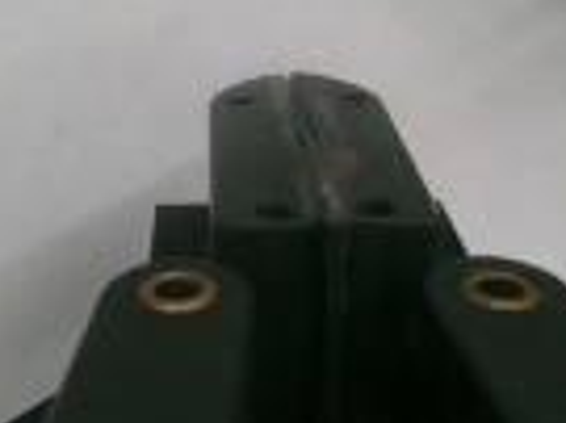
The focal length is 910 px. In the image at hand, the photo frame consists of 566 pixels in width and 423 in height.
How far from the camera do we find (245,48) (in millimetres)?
146

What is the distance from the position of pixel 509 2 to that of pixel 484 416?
4.29 inches

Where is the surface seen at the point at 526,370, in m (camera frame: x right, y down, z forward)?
(0.018, 0.012, 0.068)

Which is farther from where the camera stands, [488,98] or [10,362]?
[488,98]

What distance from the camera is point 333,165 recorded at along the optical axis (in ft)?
0.305

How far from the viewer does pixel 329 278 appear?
3.26 inches

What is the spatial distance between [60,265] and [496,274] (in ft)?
0.210

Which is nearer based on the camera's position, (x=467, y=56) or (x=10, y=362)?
(x=10, y=362)

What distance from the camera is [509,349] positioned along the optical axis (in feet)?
0.232

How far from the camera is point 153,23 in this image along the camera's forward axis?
146 millimetres

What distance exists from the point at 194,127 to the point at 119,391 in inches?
3.01

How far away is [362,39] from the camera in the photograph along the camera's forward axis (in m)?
0.150

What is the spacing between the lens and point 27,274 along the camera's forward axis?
4.74 inches

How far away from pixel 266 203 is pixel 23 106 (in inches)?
2.45

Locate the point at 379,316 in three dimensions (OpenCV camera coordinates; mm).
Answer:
(9, 10, 83)

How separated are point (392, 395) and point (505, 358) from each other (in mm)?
16

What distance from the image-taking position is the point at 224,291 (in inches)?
2.99

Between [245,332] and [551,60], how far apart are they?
4.01 inches

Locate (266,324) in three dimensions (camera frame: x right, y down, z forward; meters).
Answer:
(-0.002, 0.010, 0.082)

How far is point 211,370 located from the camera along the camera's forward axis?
0.219ft
